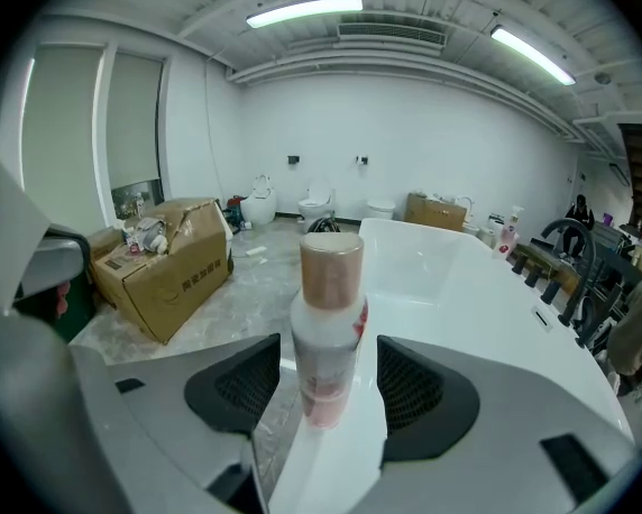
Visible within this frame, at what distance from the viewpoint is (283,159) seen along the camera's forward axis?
2549mm

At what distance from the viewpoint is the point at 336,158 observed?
2358 mm

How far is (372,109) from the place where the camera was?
1.909 m

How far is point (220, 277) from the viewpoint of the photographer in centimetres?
120.8

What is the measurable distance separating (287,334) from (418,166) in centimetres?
265.6

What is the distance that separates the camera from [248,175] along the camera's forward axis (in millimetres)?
2806

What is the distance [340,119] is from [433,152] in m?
1.449

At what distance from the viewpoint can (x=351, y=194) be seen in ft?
8.342

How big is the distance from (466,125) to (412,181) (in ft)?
4.087

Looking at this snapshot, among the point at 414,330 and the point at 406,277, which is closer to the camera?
the point at 414,330

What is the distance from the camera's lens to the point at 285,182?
2.702 meters

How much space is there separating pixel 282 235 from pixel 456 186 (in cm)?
266.6

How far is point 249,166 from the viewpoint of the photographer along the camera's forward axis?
2.728 metres

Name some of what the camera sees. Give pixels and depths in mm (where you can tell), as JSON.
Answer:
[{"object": "bathtub", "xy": [452, 299], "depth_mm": 827}, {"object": "bottle", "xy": [328, 308]}]

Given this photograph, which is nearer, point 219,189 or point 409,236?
point 409,236

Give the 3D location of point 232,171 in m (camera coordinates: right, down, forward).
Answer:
(-1.536, -1.476, 2.579)

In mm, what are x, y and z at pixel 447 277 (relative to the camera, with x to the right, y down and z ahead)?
(802, 135, 916)

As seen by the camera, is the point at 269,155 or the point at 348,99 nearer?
the point at 348,99
